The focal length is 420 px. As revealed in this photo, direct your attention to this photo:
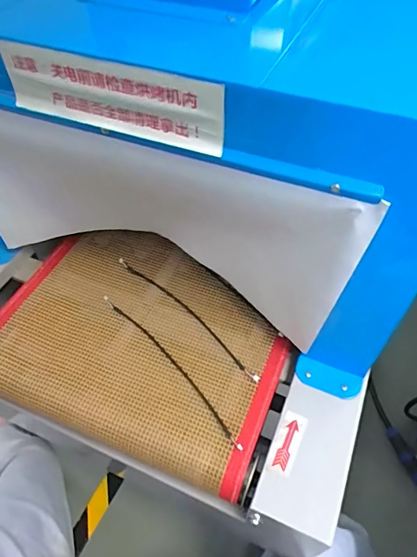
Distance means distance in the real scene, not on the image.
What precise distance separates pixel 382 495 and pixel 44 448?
0.85 metres

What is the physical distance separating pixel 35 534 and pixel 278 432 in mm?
387

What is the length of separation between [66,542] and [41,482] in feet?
0.32

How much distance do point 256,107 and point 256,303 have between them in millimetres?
309

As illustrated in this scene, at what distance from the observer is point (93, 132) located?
0.43 metres

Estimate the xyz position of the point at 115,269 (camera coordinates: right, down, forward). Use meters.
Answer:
(-0.150, -0.015, 0.673)

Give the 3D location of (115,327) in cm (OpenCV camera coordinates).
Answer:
(-13.4, 7.0, 60.3)

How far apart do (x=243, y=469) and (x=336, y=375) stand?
0.515 feet

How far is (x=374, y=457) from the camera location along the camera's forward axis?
1137 mm

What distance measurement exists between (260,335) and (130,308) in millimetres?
198

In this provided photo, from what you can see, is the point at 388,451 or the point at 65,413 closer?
the point at 65,413

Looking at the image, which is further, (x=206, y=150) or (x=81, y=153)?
(x=81, y=153)

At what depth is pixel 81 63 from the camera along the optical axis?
0.39m

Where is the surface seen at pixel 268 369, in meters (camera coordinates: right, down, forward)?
(0.076, 0.116, 0.536)

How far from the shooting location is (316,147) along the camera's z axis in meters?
0.31

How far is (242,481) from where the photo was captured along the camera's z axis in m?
0.46

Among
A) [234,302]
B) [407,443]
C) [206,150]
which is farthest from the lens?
[407,443]

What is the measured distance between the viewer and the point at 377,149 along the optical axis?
290mm

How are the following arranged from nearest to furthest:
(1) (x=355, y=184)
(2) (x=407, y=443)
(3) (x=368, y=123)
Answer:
(3) (x=368, y=123) → (1) (x=355, y=184) → (2) (x=407, y=443)

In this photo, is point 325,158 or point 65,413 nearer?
point 325,158

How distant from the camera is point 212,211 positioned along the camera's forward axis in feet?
1.58

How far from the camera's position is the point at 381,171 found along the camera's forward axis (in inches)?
11.79

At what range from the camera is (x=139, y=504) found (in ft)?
3.51
